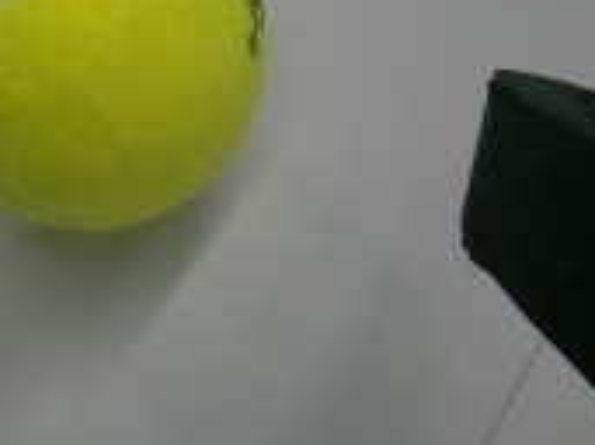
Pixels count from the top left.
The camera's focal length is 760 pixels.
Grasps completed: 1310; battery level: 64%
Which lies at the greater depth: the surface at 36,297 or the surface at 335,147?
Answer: the surface at 335,147
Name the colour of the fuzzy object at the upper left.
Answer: Bright yellow
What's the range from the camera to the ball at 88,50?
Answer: 4.2 inches
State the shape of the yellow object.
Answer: Round, like a sphere
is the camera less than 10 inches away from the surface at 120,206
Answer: yes
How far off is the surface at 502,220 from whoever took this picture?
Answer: 4.1 inches
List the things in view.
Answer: A yellow tennis ball and a dark gripper finger over a pale grey surface.
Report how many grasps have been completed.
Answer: 1310 grasps
